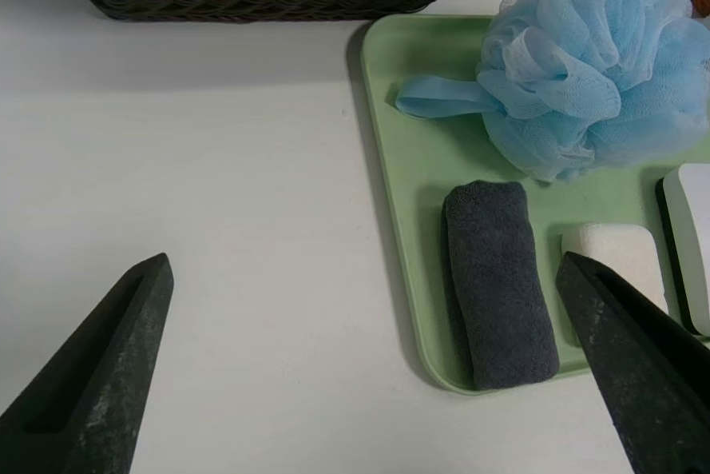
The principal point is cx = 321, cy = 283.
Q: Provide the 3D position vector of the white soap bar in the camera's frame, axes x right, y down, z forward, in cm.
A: (20.2, -2.5, 34.7)
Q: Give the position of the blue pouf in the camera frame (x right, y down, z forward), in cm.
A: (15.2, -11.2, 28.0)
